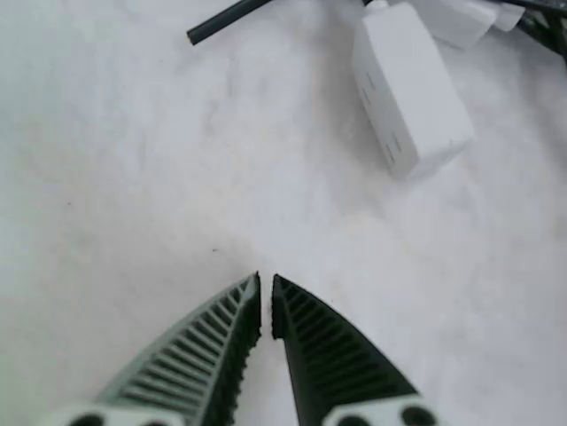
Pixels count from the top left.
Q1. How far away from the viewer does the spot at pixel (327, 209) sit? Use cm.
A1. 15.9 cm.

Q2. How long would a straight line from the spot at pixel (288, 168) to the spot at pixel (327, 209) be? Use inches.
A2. 0.9 in.

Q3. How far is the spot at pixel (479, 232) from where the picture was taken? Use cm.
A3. 15.7 cm.

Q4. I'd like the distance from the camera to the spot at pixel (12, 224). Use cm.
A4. 16.4 cm.

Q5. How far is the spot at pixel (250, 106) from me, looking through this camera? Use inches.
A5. 6.5 in.

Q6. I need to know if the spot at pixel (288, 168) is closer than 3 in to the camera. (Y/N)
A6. N.

